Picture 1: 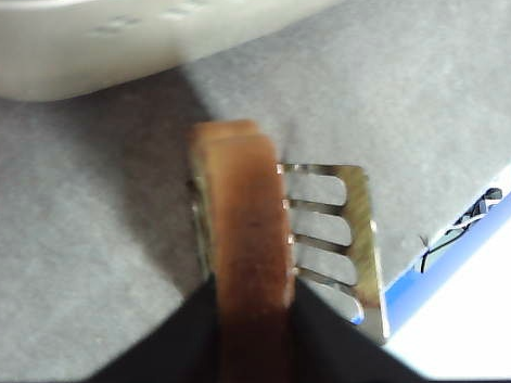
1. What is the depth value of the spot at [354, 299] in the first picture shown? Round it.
9 inches
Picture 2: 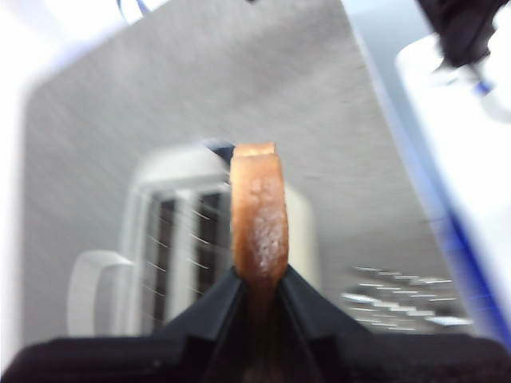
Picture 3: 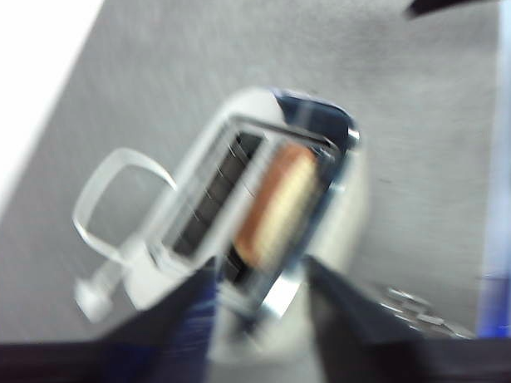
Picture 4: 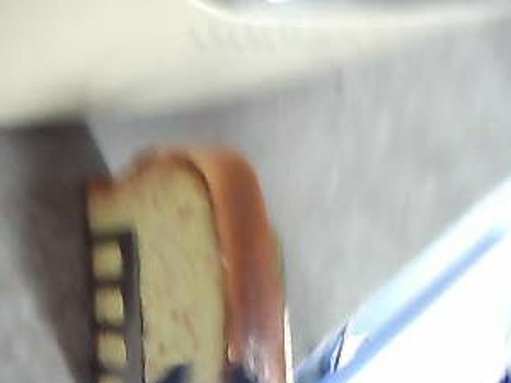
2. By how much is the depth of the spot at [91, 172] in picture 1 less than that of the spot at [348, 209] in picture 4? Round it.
9 inches
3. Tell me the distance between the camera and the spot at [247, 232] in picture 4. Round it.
9 inches
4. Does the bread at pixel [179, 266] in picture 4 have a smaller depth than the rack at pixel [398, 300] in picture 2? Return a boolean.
True
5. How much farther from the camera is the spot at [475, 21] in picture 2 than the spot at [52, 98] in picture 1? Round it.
9 inches
